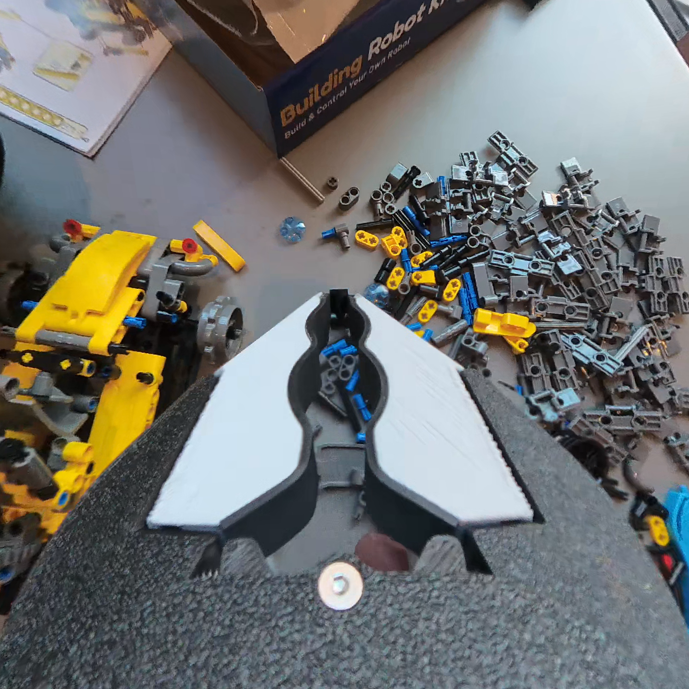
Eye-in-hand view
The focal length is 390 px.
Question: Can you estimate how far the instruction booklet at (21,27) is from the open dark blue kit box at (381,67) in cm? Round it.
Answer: 24 cm

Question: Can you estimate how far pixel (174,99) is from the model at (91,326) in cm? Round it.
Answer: 18 cm

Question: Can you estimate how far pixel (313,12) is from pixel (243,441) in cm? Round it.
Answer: 23 cm

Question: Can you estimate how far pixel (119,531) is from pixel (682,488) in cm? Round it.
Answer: 29 cm

